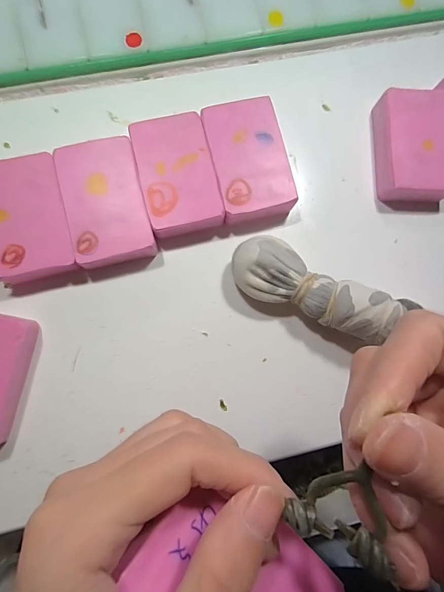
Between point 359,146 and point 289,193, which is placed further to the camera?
point 359,146

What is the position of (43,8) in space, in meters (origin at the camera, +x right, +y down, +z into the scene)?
(-0.114, -0.183, 0.212)

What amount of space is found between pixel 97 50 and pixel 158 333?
185 mm

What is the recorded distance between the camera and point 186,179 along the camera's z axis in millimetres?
195

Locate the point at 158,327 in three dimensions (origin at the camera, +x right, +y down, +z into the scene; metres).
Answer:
(-0.038, 0.019, 0.200)

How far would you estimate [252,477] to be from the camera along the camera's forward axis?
10.4 cm

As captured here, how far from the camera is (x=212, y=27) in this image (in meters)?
0.218

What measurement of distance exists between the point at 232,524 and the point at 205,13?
0.279 meters

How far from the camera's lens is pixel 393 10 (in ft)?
0.756

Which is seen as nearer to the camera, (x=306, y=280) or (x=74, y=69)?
(x=306, y=280)

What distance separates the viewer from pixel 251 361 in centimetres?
20.4

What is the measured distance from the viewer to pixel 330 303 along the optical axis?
181mm

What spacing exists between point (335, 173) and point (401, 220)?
5.4 cm

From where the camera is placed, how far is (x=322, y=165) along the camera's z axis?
222mm

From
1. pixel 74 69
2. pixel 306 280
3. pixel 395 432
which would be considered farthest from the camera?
pixel 74 69

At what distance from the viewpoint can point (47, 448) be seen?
189mm

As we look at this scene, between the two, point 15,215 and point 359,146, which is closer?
point 15,215

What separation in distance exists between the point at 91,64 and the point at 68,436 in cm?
23.0

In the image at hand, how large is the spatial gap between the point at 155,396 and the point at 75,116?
0.607 ft

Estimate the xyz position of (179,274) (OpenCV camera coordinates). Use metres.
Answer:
(-0.027, -0.013, 0.207)

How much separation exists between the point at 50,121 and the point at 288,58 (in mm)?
166

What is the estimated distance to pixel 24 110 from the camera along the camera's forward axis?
0.704 ft

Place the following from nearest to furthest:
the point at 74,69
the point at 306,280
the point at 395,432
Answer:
the point at 395,432, the point at 306,280, the point at 74,69
